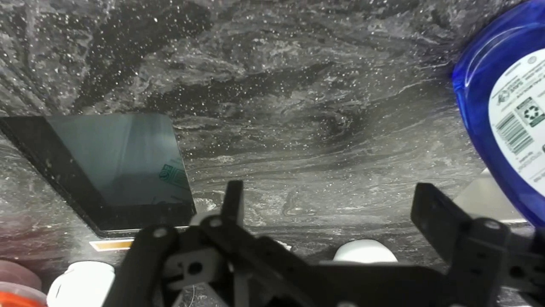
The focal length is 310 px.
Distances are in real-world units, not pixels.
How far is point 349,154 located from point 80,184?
30.1cm

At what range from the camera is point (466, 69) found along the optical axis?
0.796 feet

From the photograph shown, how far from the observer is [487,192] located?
1.641 feet

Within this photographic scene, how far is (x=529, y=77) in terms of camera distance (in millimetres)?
199

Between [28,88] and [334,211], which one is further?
[334,211]

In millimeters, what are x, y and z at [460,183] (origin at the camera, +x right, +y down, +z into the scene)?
(250, 38, 415)

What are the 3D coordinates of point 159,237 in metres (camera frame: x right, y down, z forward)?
(-0.037, 0.027, 0.104)

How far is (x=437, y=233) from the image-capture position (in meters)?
0.138

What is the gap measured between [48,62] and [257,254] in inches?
8.97

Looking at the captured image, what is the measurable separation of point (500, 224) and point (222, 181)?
0.937 ft

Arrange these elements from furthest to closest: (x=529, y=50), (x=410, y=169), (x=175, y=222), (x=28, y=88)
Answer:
1. (x=175, y=222)
2. (x=410, y=169)
3. (x=28, y=88)
4. (x=529, y=50)

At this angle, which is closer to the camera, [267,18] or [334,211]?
[267,18]

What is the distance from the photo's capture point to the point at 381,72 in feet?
0.840

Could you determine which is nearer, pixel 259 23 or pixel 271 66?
pixel 259 23

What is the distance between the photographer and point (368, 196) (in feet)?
1.385

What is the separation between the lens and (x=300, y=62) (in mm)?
241

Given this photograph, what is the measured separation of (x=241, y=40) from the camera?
22.3 cm

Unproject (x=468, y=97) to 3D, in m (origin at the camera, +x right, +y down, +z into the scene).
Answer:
(0.150, -0.044, 0.238)

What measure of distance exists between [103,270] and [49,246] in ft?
0.360

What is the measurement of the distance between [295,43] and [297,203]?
0.241 metres

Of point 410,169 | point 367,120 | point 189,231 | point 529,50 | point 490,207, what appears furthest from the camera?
point 490,207

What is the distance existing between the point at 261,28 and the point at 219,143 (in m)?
0.130

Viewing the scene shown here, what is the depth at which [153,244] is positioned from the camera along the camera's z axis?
101 millimetres
